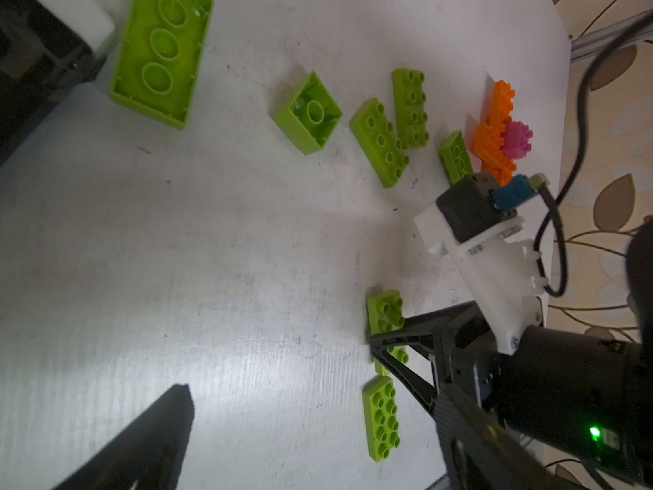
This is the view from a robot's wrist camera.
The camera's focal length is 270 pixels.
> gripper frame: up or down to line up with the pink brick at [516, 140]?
up
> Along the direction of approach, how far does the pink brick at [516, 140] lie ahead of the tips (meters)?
~0.282 m
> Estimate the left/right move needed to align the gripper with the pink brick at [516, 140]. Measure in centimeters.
right 24.2 cm
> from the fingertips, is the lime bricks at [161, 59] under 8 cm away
nope
